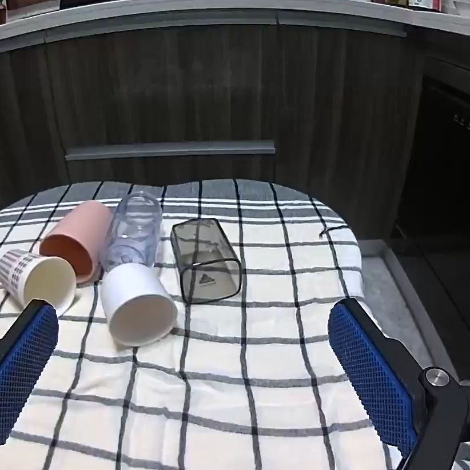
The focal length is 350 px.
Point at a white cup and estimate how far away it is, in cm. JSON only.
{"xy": [138, 306], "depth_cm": 30.7}
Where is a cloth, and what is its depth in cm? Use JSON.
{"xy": [230, 435], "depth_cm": 24.0}
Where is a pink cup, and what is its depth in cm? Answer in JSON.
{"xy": [78, 239], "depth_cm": 38.3}
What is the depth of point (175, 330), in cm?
34.5
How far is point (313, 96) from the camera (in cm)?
83.7
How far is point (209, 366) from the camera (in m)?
0.30
